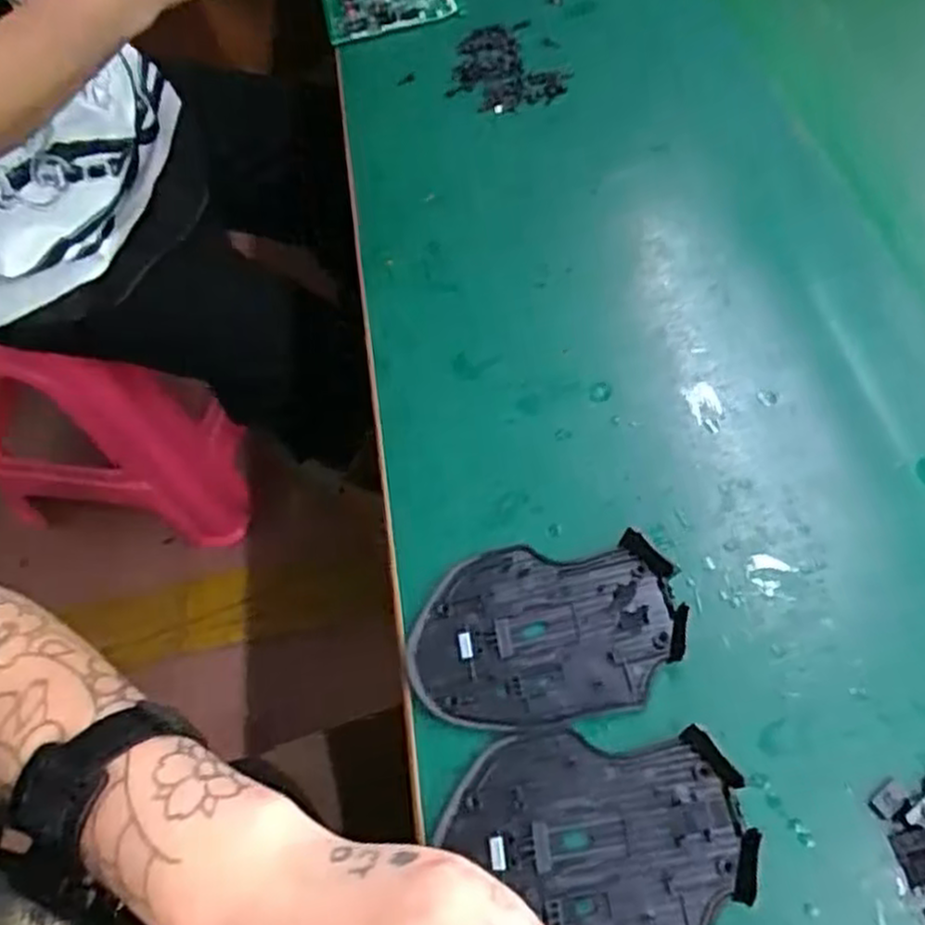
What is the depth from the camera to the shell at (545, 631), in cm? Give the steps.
Edge pixels: (405, 656), (688, 611)
Actual size across the view ~ 12.2 cm
Size in the image = sqrt((688 - 405)**2 + (656 - 611)**2) = 287 px
Focal length ~ 740 px
Depth = focal length * actual size / size in the image = 740 * 12.2 / 287 = 31.5 cm
